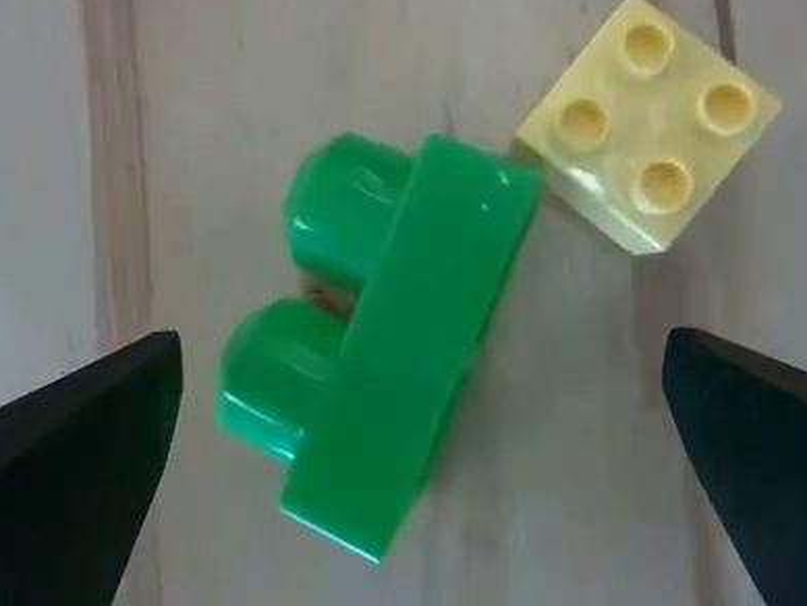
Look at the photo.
<question>For the fingers to point straight at the yellow brick, how much horizontal and vertical travel is needed? Answer in a sentence.</question>
<answer>In the plane at right angles to the fingers, the tool must move to align with the yellow brick by 36mm to the right and 37mm up.</answer>
<question>How far does the yellow brick lie from the point of view of this shot? Answer in a sentence.</question>
<answer>The distance from the camera to the yellow brick is 109mm.</answer>
